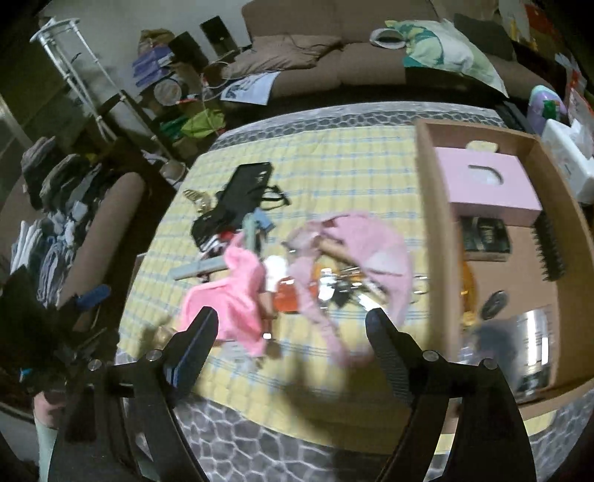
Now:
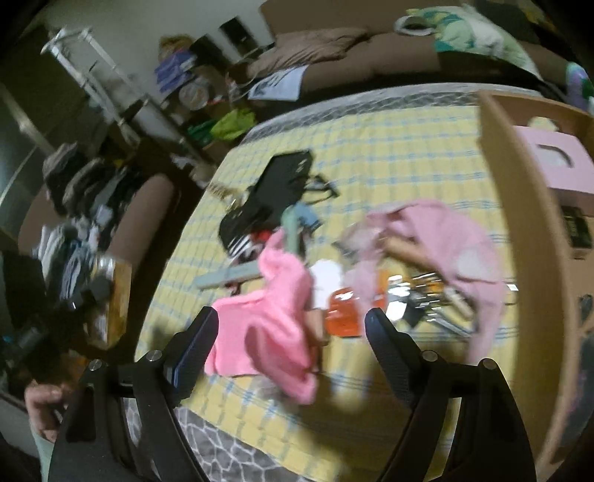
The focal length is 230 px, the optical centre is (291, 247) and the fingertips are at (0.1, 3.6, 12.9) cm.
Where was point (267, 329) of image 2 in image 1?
[231, 307]
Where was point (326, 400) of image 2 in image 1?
[277, 361]
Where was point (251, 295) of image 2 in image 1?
[219, 282]
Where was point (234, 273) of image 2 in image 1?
[204, 265]
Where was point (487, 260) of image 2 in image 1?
[398, 259]
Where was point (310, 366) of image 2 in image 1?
[263, 334]
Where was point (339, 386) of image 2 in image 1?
[286, 350]
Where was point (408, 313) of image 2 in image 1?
[336, 296]
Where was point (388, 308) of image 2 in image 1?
[320, 291]
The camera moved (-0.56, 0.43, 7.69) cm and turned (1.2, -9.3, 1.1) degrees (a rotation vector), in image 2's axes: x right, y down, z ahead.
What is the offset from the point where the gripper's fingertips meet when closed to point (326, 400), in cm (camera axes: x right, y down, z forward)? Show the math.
In image 1: (277, 361)
Lens distortion: too large to triangulate
Estimated depth ≈ 17.9 cm
Right of the camera ≈ 3.3 cm
Down from the camera ≈ 14.3 cm
Offset = (right, down, depth) - fingertips = (3.3, 14.3, 17.9) - (0.1, 3.6, 12.9) = (3.2, 10.7, 5.0) cm
Between the fingers? no
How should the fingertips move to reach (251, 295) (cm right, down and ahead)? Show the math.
In image 1: (219, 282)
Lens distortion: small
With the camera's turn undone = (219, 282) rotated by (-1.2, 9.3, -1.1) degrees = (259, 287)
Disparity in x = 259 - 251 = 8 px, too small to triangulate
Estimated depth ≈ 25.9 cm
Right of the camera = (x - centre x) · depth / focal length = (251 - 291) · 25.9 / 230 = -4.5 cm
Down from the camera = (y - centre y) · depth / focal length = (295 - 247) · 25.9 / 230 = 5.4 cm
Offset = (right, down, depth) - fingertips = (-4.5, 5.4, 25.9) - (0.1, 3.6, 12.9) = (-4.6, 1.8, 13.0) cm
Between the fingers? no
